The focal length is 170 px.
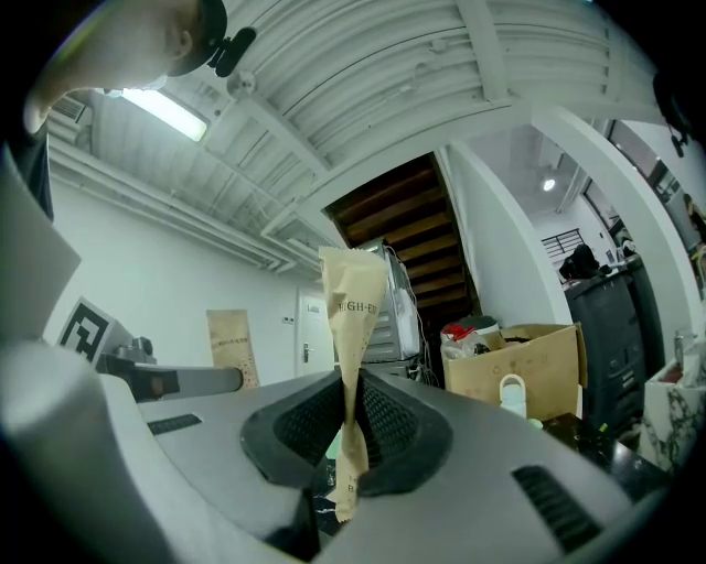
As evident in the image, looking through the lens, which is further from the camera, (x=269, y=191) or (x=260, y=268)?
(x=260, y=268)

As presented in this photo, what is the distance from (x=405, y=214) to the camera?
168.3cm

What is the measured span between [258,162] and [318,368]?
3.080 metres

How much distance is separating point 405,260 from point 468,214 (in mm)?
882

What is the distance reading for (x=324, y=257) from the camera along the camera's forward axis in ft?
0.348

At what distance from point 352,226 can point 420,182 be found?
35.72 inches

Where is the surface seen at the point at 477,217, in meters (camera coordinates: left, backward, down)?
(-1.116, -1.251, -0.606)

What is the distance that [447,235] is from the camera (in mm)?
1765

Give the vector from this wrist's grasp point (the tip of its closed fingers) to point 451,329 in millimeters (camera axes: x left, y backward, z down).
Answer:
(-539, -709, 196)

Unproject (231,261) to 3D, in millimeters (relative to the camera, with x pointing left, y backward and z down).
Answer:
(1655, -1942, -305)

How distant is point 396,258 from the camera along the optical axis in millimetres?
1281

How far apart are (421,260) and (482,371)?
1753 millimetres

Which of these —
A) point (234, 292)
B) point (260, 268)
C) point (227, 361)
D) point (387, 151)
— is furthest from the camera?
point (260, 268)

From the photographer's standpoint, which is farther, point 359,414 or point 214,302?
point 214,302

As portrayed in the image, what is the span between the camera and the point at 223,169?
122.6 centimetres

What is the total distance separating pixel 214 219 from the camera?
4.656 feet

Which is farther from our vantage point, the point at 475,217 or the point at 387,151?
the point at 475,217

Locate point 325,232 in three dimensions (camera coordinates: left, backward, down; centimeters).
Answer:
(35.0, -201.9, -64.3)

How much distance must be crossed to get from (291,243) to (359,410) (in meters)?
2.236

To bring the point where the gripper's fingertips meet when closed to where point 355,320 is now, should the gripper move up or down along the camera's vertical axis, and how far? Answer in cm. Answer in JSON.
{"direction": "up", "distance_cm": 3.2}

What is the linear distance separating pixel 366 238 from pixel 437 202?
2.971ft

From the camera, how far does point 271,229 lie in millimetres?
1727

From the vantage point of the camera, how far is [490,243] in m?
1.148

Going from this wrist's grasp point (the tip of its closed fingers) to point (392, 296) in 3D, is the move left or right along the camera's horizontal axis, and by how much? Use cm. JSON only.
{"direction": "right", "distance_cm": 24.1}

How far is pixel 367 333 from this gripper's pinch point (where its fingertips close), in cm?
3.0

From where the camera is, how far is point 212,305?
163.2 cm

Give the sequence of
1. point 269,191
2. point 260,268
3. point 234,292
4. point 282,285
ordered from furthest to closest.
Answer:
point 282,285 > point 260,268 > point 234,292 > point 269,191
